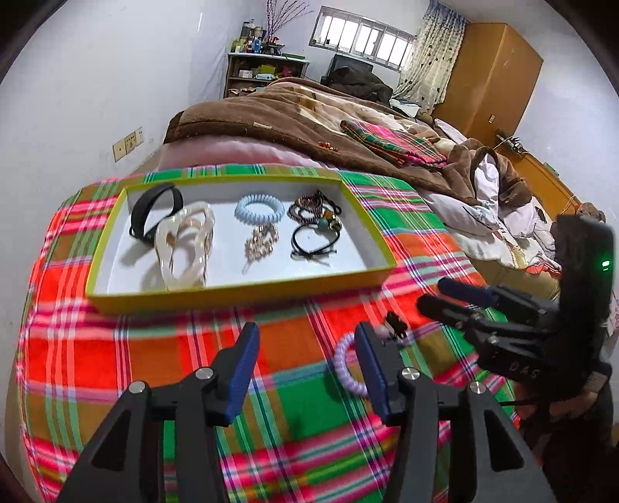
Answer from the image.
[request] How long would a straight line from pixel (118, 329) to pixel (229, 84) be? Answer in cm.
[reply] 242.7 cm or so.
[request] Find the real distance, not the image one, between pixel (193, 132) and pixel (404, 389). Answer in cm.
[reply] roughly 53.1 cm
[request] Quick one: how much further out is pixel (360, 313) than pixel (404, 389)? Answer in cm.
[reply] Something like 14.0 cm.
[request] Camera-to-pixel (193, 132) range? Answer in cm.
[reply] Its depth is about 39.7 cm.
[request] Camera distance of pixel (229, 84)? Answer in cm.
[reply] The camera is 169.3 cm from pixel (229, 84).
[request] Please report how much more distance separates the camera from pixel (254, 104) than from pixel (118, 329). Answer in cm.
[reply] About 35.6 cm.
